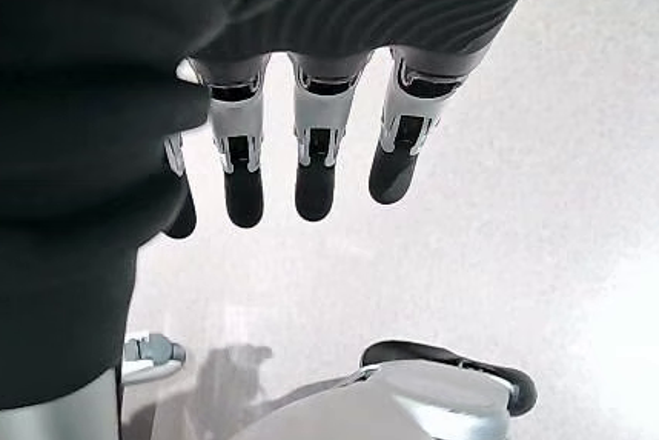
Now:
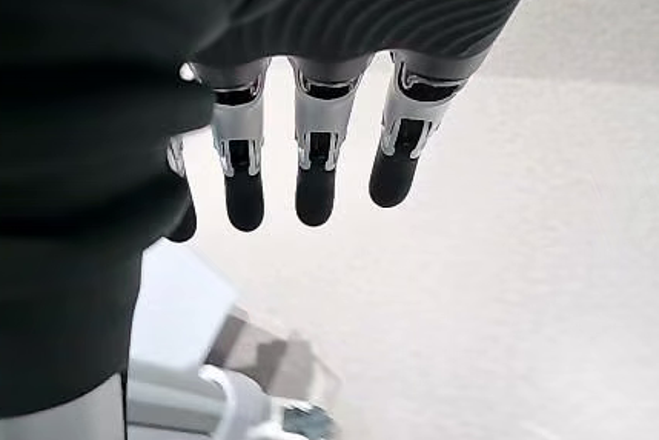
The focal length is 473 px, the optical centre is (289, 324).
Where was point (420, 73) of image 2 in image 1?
on the gripper
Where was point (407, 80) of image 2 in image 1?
on the gripper
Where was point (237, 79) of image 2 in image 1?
on the gripper
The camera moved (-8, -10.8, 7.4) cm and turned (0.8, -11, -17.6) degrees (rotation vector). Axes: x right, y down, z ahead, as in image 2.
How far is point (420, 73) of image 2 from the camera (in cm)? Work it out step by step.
Same point in image 1: it moves with the camera, so can't triangulate
Estimated depth: about 11.0 cm
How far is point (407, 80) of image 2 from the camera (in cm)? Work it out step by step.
Same point in image 1: it moves with the camera, so can't triangulate
Estimated depth: about 11.5 cm
